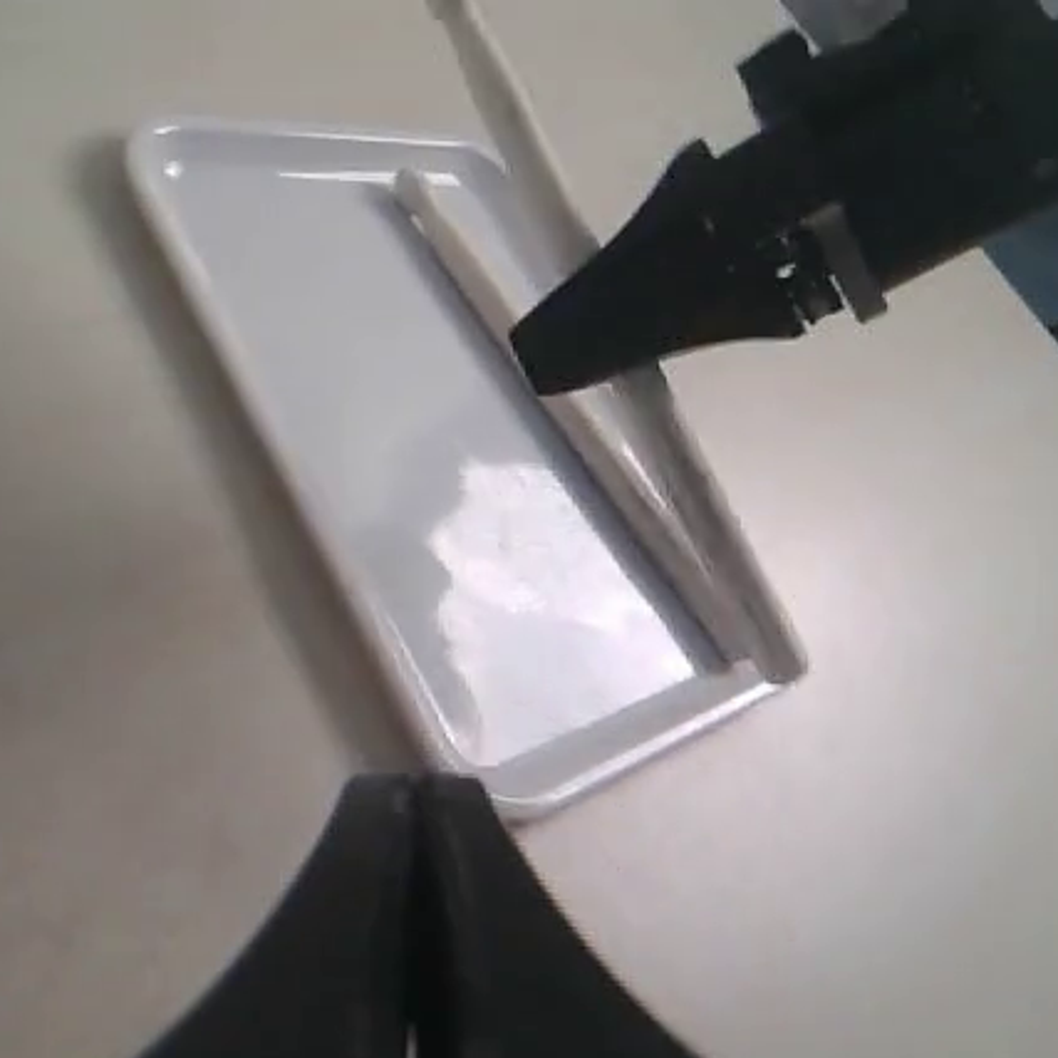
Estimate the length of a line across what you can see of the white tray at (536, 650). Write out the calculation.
Physical span ≈ 26.6 cm
Edges: (291, 129), (622, 770)
Apparent span = √((622 − 291)² + (770 − 129)²) = 721 px
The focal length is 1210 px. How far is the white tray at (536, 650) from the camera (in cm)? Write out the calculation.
Depth = focal length × physical span / apparent span = 1210 × 26.6 / 721 = 44.6 cm
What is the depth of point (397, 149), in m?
0.501
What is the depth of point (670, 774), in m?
0.415
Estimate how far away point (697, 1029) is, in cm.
36.4
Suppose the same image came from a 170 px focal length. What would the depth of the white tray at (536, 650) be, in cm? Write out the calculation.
Depth = focal length × physical span / apparent span = 170 × 26.6 / 721 = 6.3 cm
